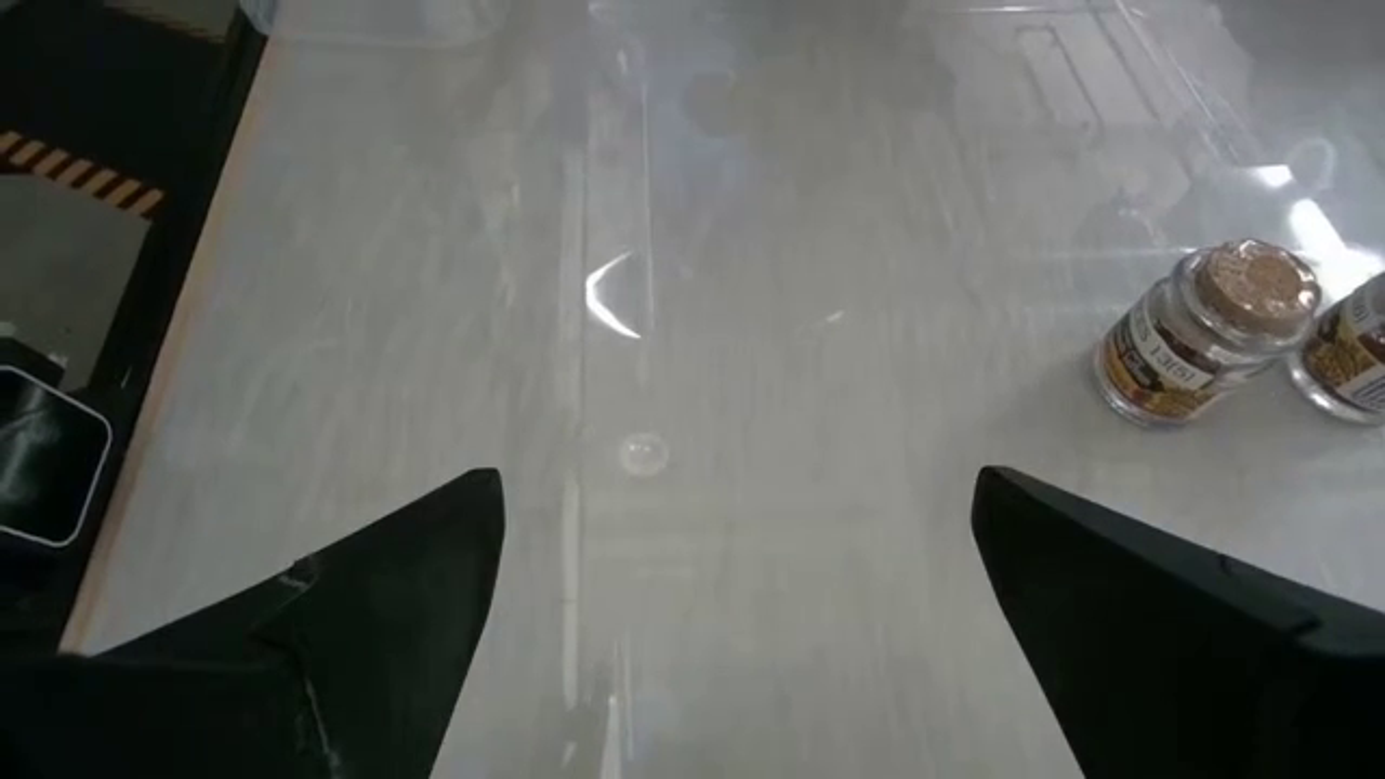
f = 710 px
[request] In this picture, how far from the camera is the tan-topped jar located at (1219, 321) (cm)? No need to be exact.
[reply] 20 cm
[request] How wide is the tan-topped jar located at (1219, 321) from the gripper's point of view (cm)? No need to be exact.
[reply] 4 cm
